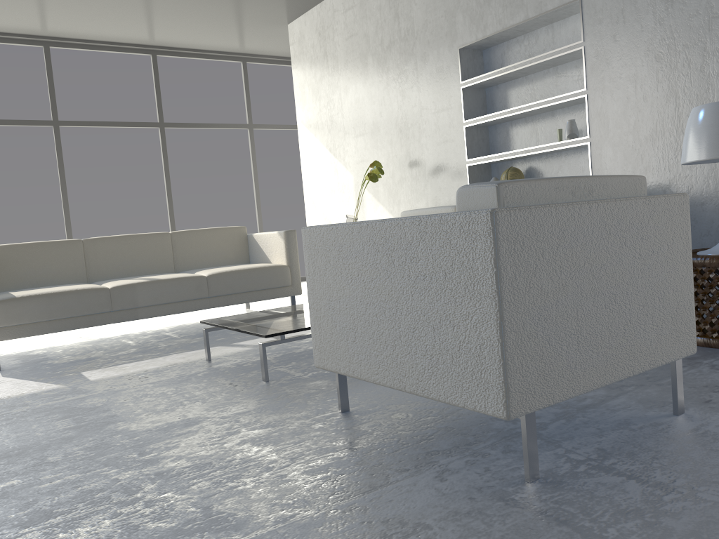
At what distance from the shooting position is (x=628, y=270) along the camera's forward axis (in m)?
1.51

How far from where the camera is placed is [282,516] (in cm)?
129

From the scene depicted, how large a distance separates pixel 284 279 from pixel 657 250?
282cm

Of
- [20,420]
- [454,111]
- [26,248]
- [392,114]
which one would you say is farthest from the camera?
[392,114]

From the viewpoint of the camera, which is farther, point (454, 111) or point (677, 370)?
point (454, 111)

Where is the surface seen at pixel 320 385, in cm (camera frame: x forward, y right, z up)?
(233, -15, -43)

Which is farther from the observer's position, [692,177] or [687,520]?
[692,177]

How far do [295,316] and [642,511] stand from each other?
74.8 inches

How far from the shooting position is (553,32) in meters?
3.69

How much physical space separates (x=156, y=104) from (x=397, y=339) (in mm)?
5363

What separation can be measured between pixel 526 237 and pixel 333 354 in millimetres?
745

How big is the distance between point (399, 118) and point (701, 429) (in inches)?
136

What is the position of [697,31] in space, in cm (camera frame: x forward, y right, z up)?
(281, 153, 107)

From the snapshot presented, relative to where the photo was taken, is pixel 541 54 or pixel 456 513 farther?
pixel 541 54

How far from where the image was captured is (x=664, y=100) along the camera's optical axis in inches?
117

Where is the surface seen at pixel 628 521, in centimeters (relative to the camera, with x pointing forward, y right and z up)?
(114, 49, -46)

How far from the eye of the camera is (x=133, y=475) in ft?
5.21

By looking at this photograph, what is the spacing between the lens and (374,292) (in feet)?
5.30

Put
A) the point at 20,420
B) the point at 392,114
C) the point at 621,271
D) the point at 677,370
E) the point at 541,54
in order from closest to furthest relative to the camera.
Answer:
the point at 621,271 < the point at 677,370 < the point at 20,420 < the point at 541,54 < the point at 392,114

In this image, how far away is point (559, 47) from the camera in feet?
12.0

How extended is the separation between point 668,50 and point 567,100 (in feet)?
1.91

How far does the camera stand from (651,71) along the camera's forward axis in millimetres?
3010

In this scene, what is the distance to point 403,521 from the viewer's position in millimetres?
1217
